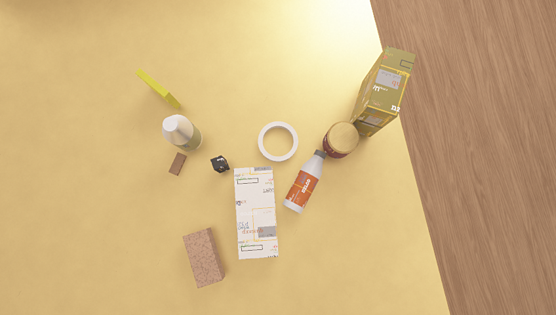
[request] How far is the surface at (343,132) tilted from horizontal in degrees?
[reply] 0
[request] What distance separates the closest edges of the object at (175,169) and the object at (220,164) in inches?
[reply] 2.9
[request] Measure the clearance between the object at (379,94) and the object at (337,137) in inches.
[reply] 0.3
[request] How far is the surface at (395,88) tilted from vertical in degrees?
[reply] 90
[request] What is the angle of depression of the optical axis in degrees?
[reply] 83
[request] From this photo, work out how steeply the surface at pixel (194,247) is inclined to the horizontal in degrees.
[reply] 0
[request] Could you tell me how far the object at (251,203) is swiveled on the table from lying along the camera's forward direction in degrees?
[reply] 4
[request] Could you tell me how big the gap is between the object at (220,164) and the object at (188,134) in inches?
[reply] 2.3
